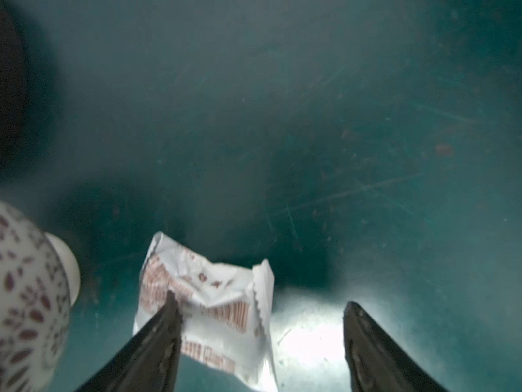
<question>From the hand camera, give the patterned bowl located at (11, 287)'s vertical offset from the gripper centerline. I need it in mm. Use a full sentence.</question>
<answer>According to the wrist camera, the patterned bowl sits relative to the claw's center line at 26 mm up.</answer>
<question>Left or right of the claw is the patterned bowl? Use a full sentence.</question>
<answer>In this image, the patterned bowl sits on the gripper's left.</answer>
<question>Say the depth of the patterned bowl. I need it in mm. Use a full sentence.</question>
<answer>The camera sees the patterned bowl at a depth of 75 mm.</answer>
